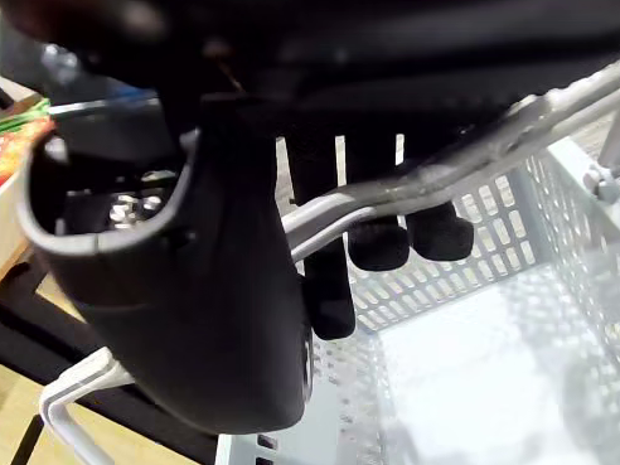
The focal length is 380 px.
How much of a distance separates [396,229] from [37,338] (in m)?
0.568

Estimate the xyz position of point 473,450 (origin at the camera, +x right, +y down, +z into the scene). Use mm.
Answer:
(128, 171, 296)

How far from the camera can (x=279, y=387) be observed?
91 mm

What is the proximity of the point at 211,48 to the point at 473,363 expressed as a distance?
0.351m

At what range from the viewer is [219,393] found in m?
0.083

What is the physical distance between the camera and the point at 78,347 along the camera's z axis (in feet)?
1.817

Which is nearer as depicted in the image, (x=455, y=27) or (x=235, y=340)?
(x=455, y=27)

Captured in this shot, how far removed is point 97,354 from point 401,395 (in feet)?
0.909

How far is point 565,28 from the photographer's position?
0.047m

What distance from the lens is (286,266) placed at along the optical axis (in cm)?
8.2

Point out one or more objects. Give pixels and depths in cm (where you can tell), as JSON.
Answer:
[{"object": "grey mesh basket", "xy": [619, 299]}, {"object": "handle", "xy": [619, 85], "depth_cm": 7.0}]

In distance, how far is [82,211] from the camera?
0.204 feet

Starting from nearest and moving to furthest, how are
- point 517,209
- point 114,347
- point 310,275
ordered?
1. point 114,347
2. point 310,275
3. point 517,209

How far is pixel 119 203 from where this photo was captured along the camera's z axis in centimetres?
6.2

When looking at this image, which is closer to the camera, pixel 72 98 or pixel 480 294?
pixel 72 98

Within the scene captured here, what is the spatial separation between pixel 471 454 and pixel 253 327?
0.987 feet

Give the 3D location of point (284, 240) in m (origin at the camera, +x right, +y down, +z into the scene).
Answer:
(-0.005, 0.002, 0.081)

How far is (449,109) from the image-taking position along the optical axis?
6.0 cm
